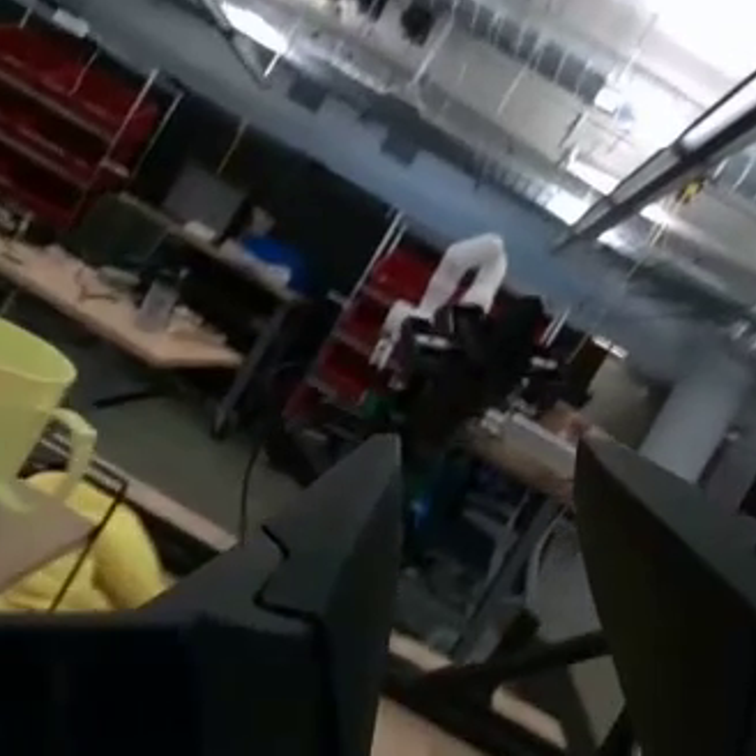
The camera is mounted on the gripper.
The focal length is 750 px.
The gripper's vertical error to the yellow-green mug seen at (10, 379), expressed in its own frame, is 8.0 cm down.
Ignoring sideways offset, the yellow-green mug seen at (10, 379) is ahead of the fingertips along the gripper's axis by 23.3 cm.
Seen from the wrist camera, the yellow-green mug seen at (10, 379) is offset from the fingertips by 21.4 cm to the left.
